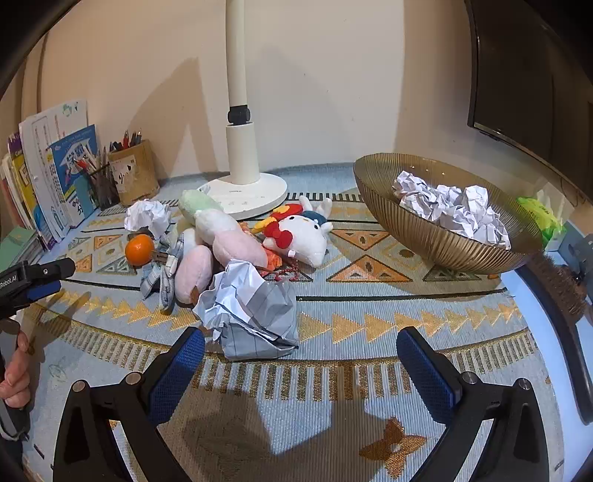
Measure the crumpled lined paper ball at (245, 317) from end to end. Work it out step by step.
True span ≈ 6.7 cm
Edges: (241, 260), (248, 359)
Apparent span = √((248 - 241)² + (359 - 260)²) = 99 px
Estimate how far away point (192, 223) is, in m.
0.196
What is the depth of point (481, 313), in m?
0.170
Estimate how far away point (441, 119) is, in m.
0.313
